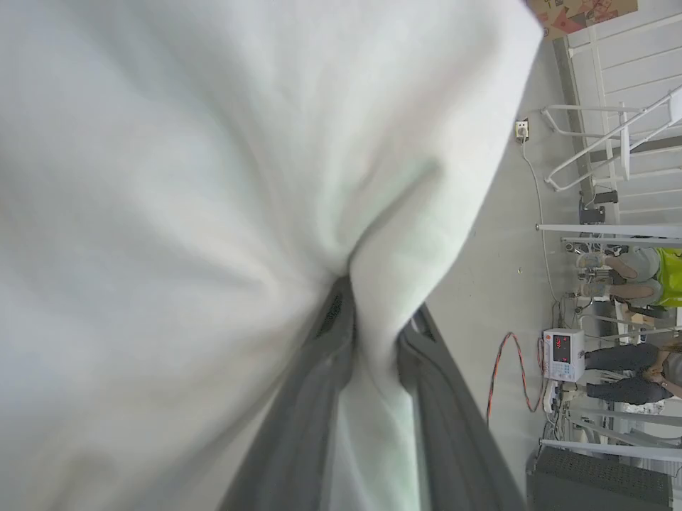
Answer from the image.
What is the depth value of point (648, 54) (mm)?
about 2300 mm
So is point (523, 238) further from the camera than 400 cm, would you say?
no
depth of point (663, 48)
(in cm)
about 223.9 cm
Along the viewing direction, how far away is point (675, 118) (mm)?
about 1898 mm
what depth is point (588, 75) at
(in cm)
about 251.6 cm
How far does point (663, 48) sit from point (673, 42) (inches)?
about 2.3 in
